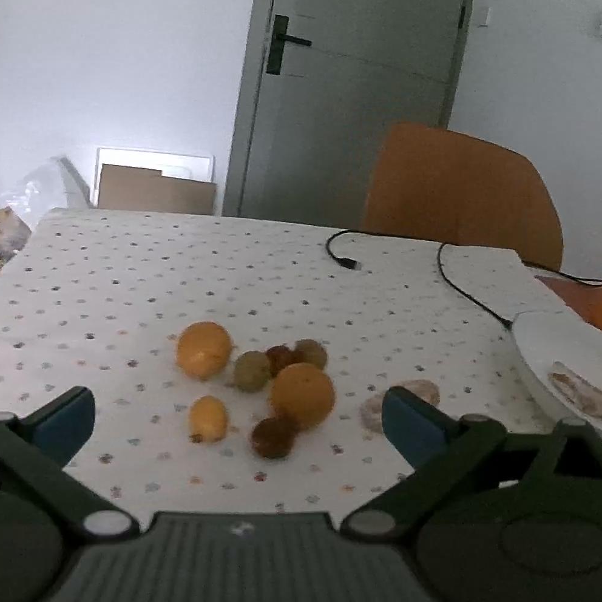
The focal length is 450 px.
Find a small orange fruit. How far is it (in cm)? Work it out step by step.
Location: (208, 417)
Edge pixels: (187, 419), (229, 419)
Size in the image = 229 - 187 = 42 px
Physical size ≈ 2.4 cm
Distance from the camera = focal length * physical size / size in the image = 450 * 2.4 / 42 = 25.7 cm
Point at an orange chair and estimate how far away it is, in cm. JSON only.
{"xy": [459, 189], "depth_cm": 81.2}
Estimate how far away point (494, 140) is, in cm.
138.6
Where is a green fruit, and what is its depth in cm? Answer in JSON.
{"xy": [252, 371], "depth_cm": 30.0}
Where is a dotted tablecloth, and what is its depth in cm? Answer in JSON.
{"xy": [125, 292], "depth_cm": 39.4}
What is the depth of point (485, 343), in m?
0.401
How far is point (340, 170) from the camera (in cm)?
175.8
